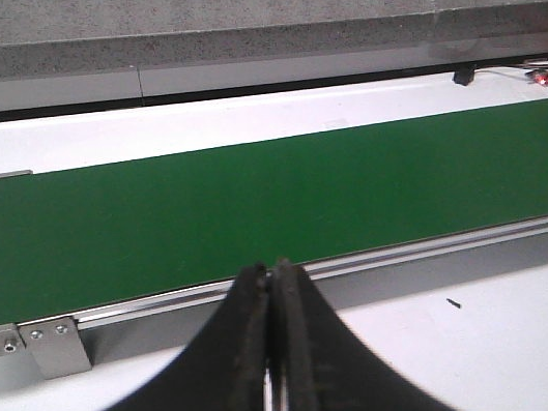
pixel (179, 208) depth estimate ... 0.410 metres
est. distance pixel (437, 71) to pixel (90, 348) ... 0.572 metres
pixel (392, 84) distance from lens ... 0.682 metres
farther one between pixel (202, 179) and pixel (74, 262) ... pixel (202, 179)
